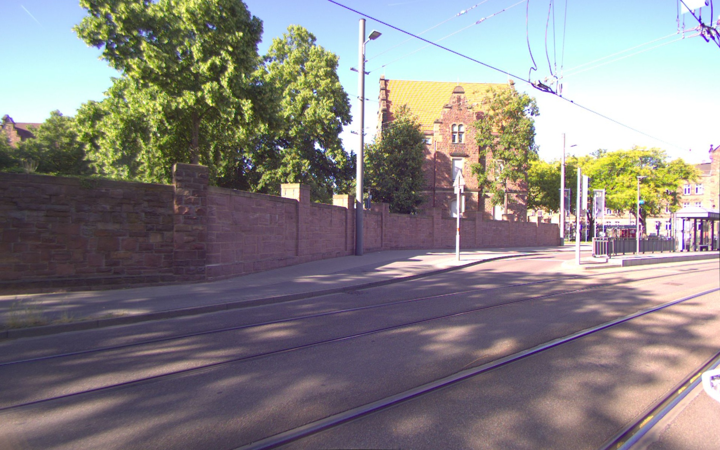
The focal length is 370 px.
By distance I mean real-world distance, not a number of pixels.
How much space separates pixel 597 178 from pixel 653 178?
7.56 metres

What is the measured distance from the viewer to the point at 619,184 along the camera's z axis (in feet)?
158

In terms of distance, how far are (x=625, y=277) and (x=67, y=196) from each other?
15510 mm

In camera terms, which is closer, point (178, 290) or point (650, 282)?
point (178, 290)

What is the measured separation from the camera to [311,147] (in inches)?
1301

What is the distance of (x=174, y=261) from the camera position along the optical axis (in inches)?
344

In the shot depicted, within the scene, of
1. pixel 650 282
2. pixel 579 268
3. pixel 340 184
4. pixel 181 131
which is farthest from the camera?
pixel 340 184

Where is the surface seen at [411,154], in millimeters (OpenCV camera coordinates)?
(3338, -4861, 25430)

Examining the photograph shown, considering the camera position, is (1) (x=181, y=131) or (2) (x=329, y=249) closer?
(2) (x=329, y=249)

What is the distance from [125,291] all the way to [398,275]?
22.7 ft

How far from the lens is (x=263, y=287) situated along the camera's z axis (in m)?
8.31

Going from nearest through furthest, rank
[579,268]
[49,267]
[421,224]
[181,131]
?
[49,267] < [579,268] < [181,131] < [421,224]

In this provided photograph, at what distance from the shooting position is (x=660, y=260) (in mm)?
18422

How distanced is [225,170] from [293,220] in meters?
26.0

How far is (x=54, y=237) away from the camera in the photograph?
7597 millimetres

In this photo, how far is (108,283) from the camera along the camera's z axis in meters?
8.03

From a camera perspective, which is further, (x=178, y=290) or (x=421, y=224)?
(x=421, y=224)

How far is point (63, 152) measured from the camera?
59249 mm

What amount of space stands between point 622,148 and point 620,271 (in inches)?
1704

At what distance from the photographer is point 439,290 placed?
9.12 m

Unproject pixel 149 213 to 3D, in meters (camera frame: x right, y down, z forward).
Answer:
(-4.91, -0.32, 8.49)

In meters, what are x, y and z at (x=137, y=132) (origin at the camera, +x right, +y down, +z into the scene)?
(-8.95, -3.62, 14.70)

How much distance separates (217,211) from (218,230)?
0.48 m
